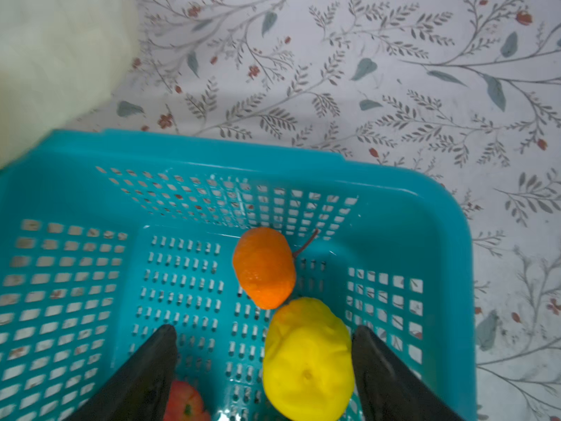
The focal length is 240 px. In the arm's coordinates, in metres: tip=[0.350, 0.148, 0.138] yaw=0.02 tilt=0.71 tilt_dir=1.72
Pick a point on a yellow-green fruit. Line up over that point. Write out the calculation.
Yellow-green fruit: at (308, 370)
Spot straight below the gripper: (273, 306)
Gap right in the image: about 0.021 m
Gap up in the image: about -0.031 m
Image right, in the arm's axes = (cos(yaw), sin(yaw)) = (cos(0.02), sin(0.02)) = (1.000, 0.020)
Image up, in the arm's axes = (-sin(yaw), cos(yaw)) = (-0.020, 1.000)
Move = gap right * image right + gap up * image up = 0.021 * (1.000, 0.020) + (-0.031) * (-0.020, 1.000) = (0.022, -0.031) m
New position = tip + move = (0.350, 0.148) + (0.022, -0.031) = (0.372, 0.117) m
Length of the move = sqrt(0.022^2 + (-0.031)^2) = 0.038 m
Already lined up (within 0.02 m)? 0.038 >= 0.02, so no
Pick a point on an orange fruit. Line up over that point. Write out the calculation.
Orange fruit: at (263, 264)
Spot straight below the gripper: (273, 306)
Gap right in the image: about -0.006 m
Gap up in the image: about 0.027 m
Image right, in the arm's axes = (cos(yaw), sin(yaw)) = (cos(0.02), sin(0.02)) = (1.000, 0.020)
Image up, in the arm's axes = (-sin(yaw), cos(yaw)) = (-0.020, 1.000)
Move = gap right * image right + gap up * image up = -0.006 * (1.000, 0.020) + 0.027 * (-0.020, 1.000) = (-0.007, 0.027) m
New position = tip + move = (0.350, 0.148) + (-0.007, 0.027) = (0.343, 0.175) m
Length of the move = sqrt((-0.007)^2 + 0.027^2) = 0.028 m
Already lined up (within 0.02 m)? 0.028 >= 0.02, so no
